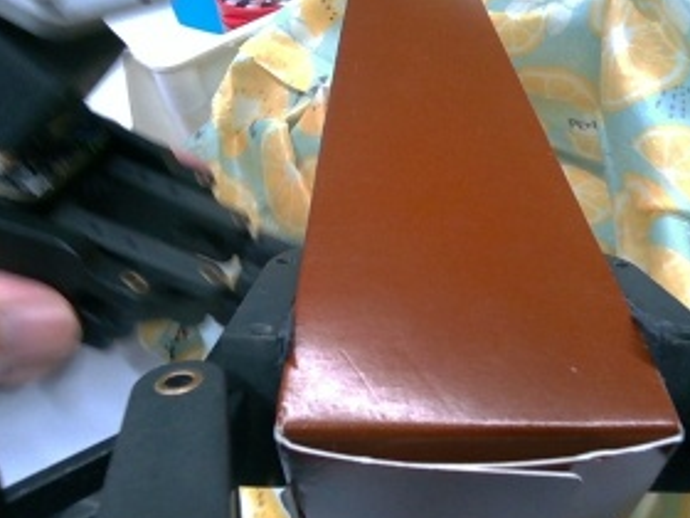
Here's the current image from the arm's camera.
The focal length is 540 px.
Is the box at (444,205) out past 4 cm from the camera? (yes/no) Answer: Yes
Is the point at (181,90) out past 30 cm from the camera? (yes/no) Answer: No
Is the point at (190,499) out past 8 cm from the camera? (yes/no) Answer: No
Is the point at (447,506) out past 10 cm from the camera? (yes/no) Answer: No
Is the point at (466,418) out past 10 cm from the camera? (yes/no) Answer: No
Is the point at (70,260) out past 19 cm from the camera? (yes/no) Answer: No
